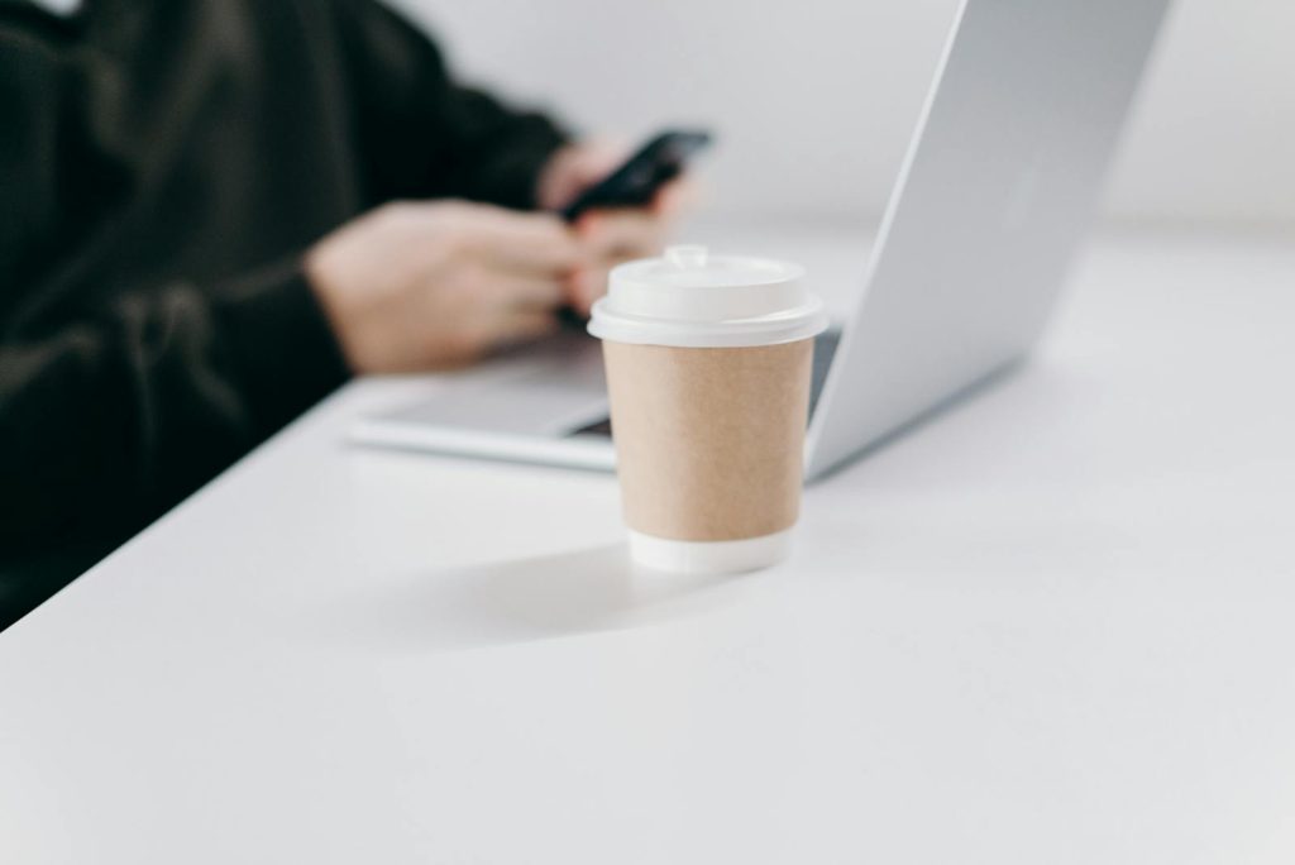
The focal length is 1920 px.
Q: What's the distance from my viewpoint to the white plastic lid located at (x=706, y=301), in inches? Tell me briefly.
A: Its depth is about 24.8 in.
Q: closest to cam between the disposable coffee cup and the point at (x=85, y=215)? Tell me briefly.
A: The nearer one is the disposable coffee cup.
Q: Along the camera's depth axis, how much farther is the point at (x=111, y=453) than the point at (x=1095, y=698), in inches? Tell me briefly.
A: Something like 13.1 in.
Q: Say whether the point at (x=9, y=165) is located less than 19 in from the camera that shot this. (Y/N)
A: N.
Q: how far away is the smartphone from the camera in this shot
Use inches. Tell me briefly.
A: Maybe 39.4 in.
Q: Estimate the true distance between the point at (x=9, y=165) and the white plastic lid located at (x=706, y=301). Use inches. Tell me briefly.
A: Close to 21.8 in.
